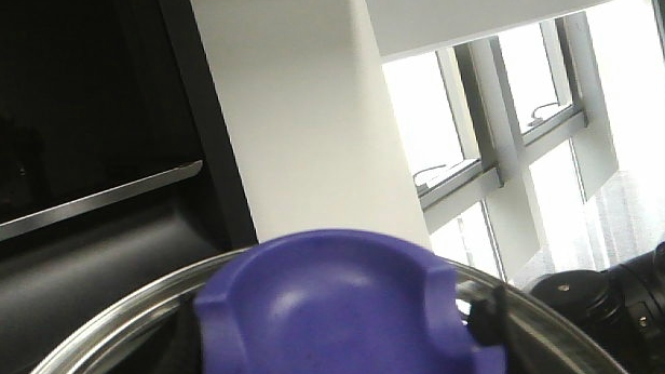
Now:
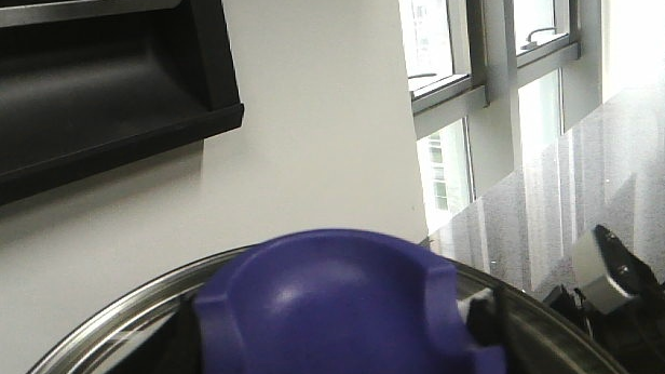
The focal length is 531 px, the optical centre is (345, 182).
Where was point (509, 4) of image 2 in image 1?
[506, 91]
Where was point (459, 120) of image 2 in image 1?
[476, 204]
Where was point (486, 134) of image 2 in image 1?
[506, 213]
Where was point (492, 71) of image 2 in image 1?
[501, 153]
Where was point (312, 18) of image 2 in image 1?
[317, 151]
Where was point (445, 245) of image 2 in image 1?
hidden
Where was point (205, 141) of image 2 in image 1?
hidden
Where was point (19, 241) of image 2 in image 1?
out of view
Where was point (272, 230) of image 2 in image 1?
hidden
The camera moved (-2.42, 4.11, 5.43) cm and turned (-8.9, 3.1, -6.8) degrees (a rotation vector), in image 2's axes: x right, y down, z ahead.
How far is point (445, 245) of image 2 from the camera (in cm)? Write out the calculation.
Same point in image 1: hidden, so can't triangulate
Depth ≈ 87.6 cm
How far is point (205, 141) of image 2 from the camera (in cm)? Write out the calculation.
Same point in image 1: hidden, so can't triangulate
Depth ≈ 56.5 cm
